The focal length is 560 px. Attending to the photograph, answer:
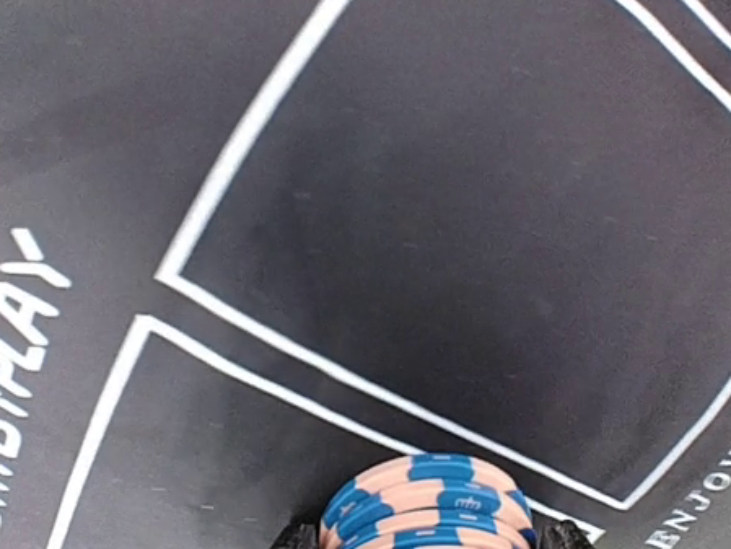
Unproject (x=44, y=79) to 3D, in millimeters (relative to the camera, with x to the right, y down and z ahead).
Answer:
(-46, -27, 67)

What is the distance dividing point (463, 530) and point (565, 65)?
0.235 feet

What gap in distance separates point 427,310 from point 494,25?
0.041 metres

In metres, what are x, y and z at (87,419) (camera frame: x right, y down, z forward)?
(-0.047, 0.024, 0.083)

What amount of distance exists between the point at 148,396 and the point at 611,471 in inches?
3.23

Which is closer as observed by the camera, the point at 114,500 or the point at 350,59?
the point at 350,59

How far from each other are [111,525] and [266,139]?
7.7 centimetres

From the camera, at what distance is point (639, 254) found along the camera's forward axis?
0.079 m

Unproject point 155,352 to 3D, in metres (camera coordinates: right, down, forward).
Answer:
(-0.032, 0.012, 0.080)

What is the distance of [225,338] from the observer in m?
0.079

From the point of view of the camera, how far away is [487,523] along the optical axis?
8.3 centimetres

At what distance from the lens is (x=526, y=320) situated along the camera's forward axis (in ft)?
0.265

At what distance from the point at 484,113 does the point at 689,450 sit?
0.077 meters

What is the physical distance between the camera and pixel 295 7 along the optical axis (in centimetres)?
6.6

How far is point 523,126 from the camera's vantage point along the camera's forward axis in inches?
2.83

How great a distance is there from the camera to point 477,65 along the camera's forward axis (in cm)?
6.9

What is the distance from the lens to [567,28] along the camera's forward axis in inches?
2.66

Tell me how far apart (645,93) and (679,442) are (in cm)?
6.5

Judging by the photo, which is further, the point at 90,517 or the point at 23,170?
the point at 90,517

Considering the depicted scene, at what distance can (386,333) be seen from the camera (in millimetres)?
80
